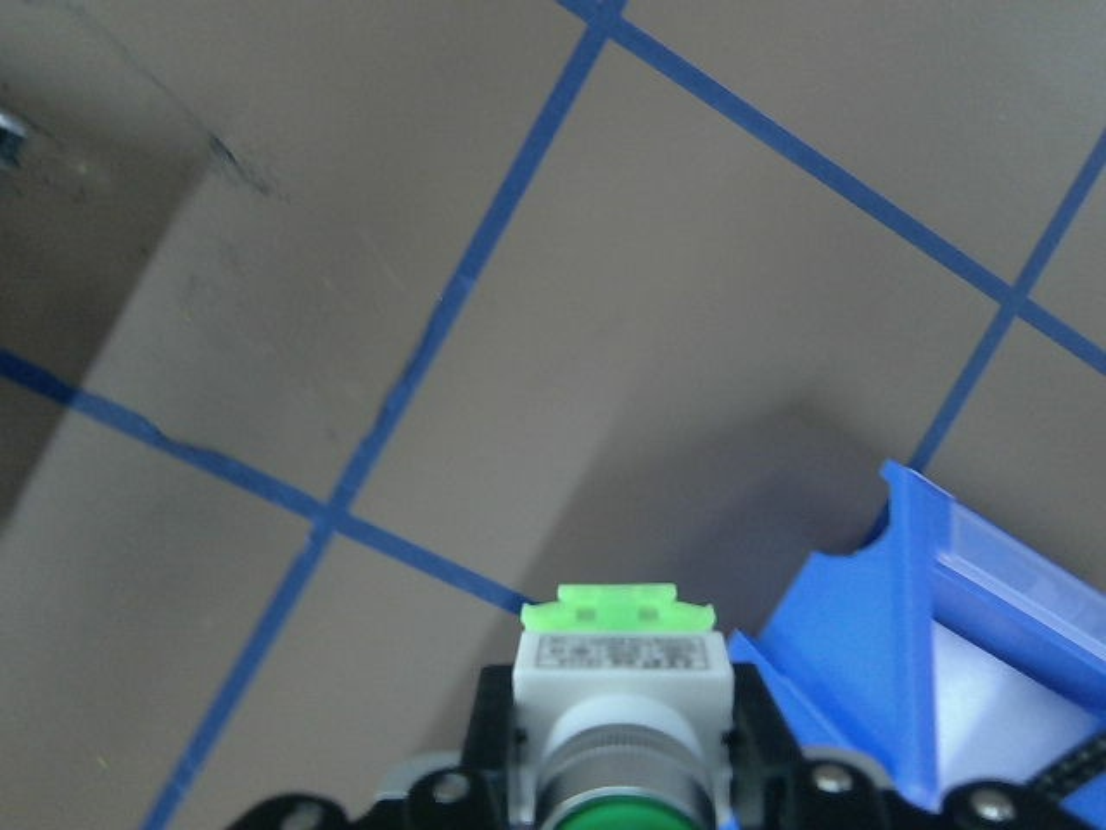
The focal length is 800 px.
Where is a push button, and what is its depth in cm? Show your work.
Position in the image: (619, 690)
Endpoints: (514, 707), (733, 707)
Size in the image = 733 − 514 = 219 px
True size ≈ 3.9 cm
Depth = focal length × true size ÷ size in the image = 800 × 3.9 ÷ 219 = 14.2 cm
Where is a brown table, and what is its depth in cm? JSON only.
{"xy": [260, 346], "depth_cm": 32.2}
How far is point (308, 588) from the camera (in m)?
0.343
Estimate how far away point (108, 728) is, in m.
0.338
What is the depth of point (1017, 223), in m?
0.378
